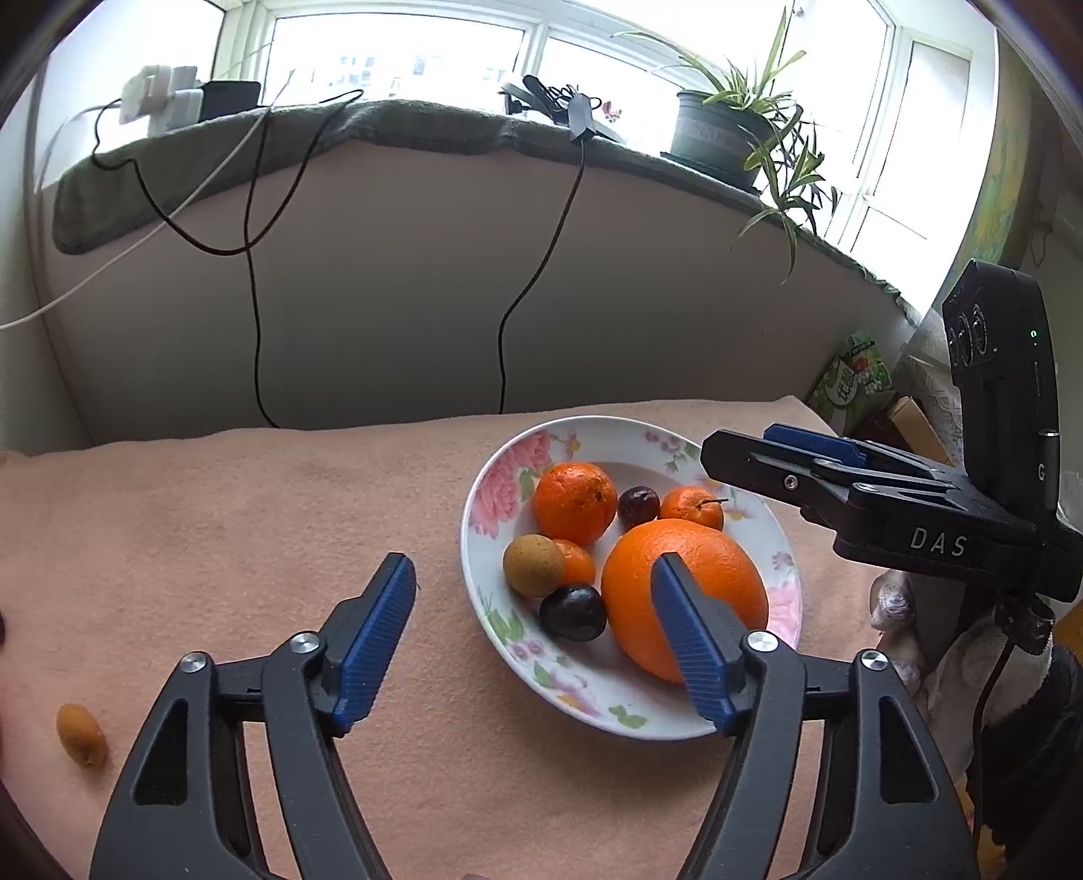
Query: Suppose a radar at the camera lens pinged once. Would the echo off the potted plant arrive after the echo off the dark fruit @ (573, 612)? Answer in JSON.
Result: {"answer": "yes"}
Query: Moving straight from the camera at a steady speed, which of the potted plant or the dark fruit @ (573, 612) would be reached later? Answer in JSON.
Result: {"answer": "the potted plant"}
